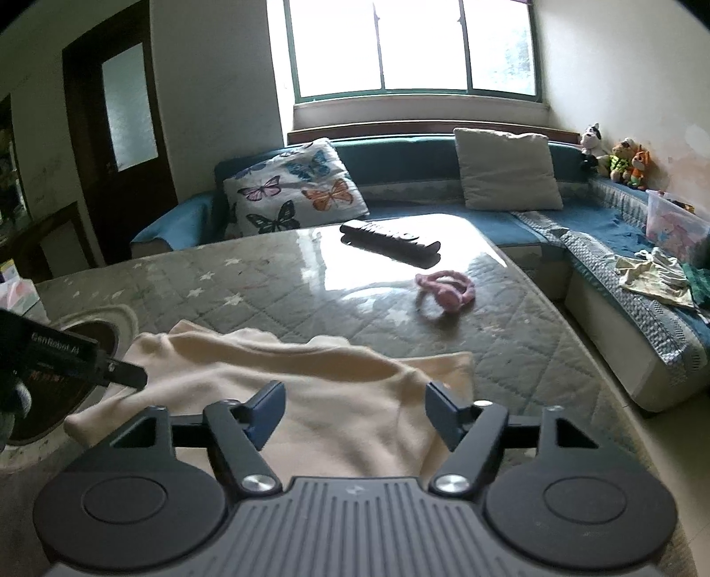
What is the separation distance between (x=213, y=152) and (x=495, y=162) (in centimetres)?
162.8

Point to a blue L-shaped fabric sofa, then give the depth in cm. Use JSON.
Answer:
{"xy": [510, 218], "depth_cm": 144.1}

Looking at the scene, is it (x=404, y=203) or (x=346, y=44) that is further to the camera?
(x=346, y=44)

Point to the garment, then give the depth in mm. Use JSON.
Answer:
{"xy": [337, 382], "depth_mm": 219}

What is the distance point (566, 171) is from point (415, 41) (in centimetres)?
152.2

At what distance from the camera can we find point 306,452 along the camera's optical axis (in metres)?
0.171

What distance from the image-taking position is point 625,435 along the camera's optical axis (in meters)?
0.160

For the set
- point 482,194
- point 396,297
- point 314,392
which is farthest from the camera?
point 482,194

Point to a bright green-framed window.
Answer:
(415, 47)

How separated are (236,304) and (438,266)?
0.242 m

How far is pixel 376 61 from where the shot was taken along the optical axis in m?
2.017

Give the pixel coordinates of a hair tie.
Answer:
(446, 289)

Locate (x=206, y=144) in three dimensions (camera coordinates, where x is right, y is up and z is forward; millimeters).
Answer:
(-902, 1001, 1685)

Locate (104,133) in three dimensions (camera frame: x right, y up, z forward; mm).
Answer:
(-1941, 1357, 1735)

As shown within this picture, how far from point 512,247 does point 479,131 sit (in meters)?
0.764

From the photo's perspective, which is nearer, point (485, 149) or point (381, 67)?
point (485, 149)

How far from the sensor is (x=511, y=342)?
26.0cm

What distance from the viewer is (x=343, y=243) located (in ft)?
1.561

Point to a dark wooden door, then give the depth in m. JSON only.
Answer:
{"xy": [120, 133], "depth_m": 1.841}

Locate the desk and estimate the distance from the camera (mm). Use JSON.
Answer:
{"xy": [275, 302], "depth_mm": 357}

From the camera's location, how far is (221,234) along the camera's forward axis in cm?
156.7

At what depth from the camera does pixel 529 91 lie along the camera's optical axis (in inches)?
80.77

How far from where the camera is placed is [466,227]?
484 millimetres
